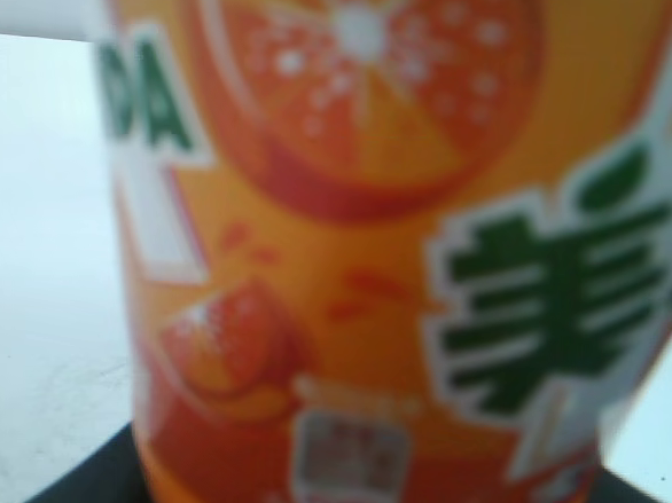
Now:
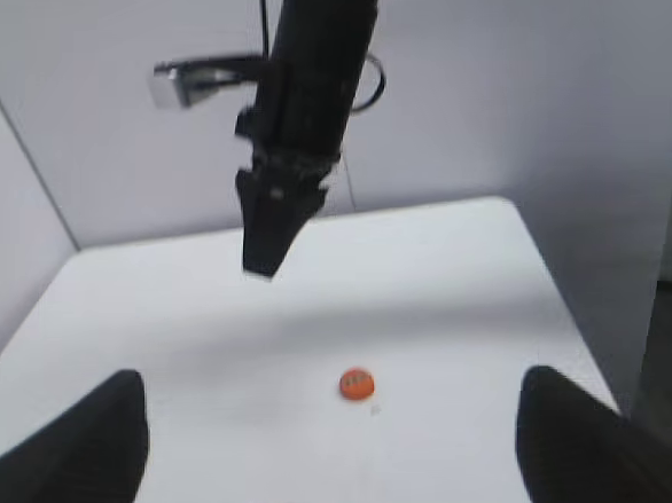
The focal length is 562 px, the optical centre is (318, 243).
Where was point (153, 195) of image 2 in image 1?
out of view
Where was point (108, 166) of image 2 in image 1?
out of view
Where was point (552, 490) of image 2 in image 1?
on the gripper
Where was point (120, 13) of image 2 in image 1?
out of view
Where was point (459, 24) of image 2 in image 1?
out of view
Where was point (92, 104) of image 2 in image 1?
out of view
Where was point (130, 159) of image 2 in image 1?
out of view
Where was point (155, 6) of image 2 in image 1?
out of view
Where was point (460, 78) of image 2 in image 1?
out of view
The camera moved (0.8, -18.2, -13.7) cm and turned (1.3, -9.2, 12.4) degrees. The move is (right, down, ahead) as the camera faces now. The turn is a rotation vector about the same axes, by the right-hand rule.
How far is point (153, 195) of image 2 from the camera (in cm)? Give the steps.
Match in image 1: out of view, so can't triangulate
Estimated depth ≈ 80.6 cm
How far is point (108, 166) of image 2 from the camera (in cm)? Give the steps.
Match in image 1: out of view, so can't triangulate
Estimated depth ≈ 78.4 cm
